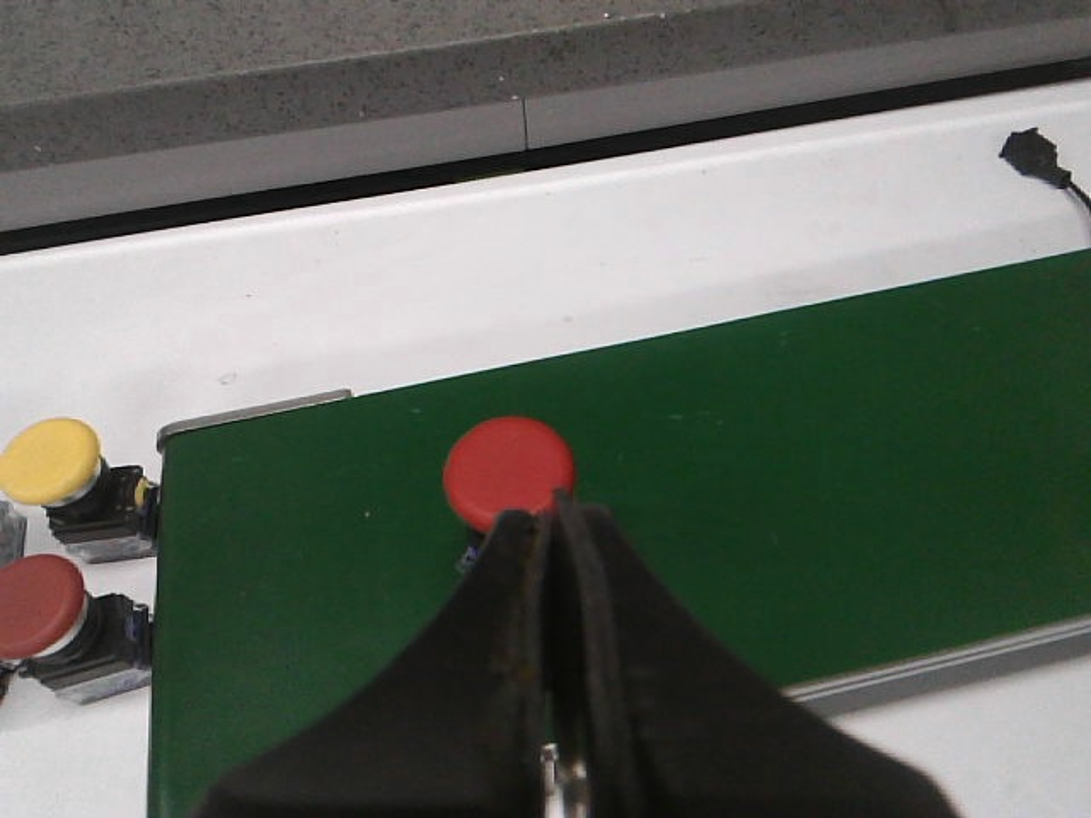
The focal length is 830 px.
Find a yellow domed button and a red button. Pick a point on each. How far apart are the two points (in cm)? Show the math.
Yellow domed button: pixel (51, 460), depth ~ 32.4 cm
Red button: pixel (508, 464), depth ~ 28.3 cm
Offset across the image ~ 17.8 cm
Depth offset = 32.4 - 28.3 = 4.1 cm
Straight-line distance = sqrt(offset across the image**2 + depth offset**2) = sqrt(17.8**2 + 4.1**2) = 18.3 cm
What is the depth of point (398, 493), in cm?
31.8
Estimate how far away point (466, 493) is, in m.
0.28
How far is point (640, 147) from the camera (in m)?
0.51
